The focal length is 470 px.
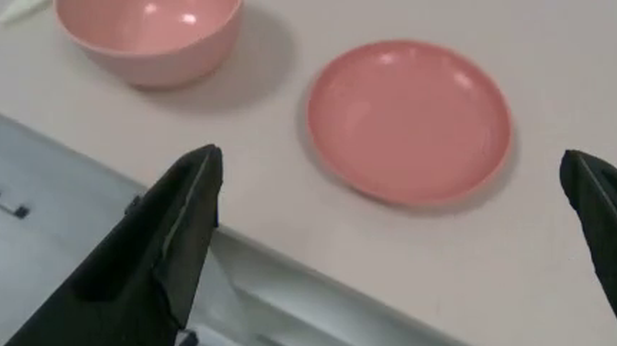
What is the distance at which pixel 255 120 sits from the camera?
1.338ft

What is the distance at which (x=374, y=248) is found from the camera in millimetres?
345

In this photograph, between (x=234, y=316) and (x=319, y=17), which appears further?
(x=234, y=316)

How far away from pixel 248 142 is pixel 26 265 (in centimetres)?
103.0

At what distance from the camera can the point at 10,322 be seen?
3.689 ft

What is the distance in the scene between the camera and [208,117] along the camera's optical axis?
1.341 ft

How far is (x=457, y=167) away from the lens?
0.384m

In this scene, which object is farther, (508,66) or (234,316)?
(234,316)

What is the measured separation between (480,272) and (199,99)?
0.896 feet

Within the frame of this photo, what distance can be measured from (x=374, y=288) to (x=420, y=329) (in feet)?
0.142

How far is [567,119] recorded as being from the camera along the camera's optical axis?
418 millimetres

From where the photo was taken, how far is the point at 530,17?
0.497 m

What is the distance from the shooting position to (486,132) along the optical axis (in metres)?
0.395

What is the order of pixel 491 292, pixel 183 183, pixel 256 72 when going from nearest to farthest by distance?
pixel 183 183
pixel 491 292
pixel 256 72

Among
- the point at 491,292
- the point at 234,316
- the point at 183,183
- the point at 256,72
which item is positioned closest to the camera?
the point at 183,183

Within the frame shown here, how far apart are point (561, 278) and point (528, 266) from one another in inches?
1.01

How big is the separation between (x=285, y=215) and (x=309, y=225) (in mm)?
20

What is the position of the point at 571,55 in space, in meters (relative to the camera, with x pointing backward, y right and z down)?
(-0.466, 0.278, -0.125)

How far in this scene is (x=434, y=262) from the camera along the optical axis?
34.0cm

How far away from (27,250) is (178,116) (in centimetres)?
100.0

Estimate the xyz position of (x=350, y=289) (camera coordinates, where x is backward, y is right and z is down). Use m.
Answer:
(-0.331, 0.030, 0.083)

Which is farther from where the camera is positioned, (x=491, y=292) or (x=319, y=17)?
(x=319, y=17)

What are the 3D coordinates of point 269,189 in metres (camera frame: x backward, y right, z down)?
(-0.372, -0.029, 0.013)
